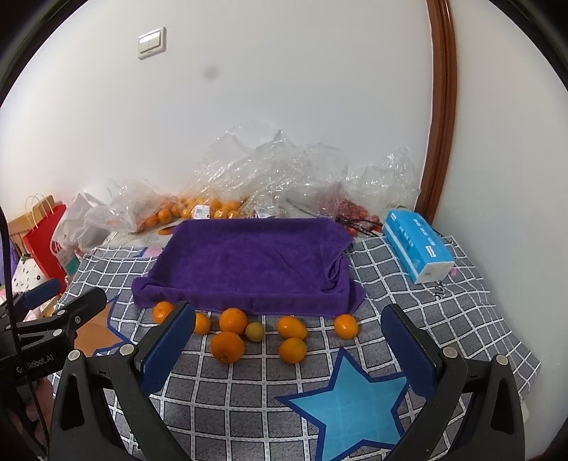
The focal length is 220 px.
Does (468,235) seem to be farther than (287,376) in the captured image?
Yes

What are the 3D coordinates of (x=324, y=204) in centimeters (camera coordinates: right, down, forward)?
(7.7, -7.9, 45.5)

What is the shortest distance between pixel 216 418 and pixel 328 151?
1.396 feet

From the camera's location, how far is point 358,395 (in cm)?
20.0

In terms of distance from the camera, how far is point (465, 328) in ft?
0.801

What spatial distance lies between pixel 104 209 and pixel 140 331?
11.64 inches

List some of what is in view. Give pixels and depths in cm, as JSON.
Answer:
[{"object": "blue tissue pack", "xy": [417, 245], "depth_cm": 33.3}, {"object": "purple towel-lined tray", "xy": [249, 262], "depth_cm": 39.4}]

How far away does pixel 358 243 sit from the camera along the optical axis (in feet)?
1.406

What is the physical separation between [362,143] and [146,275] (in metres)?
0.602

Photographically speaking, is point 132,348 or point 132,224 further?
point 132,224

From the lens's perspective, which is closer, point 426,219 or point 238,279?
point 238,279

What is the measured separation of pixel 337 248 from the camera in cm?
37.8

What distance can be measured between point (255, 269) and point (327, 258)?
0.128 m

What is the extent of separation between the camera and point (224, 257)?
0.404 metres

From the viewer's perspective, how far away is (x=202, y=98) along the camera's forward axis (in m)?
0.434

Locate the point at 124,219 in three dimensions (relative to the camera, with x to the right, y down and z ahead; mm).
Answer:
(-368, -50, 392)

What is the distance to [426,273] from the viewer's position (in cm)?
31.9

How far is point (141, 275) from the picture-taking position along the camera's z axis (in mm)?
363
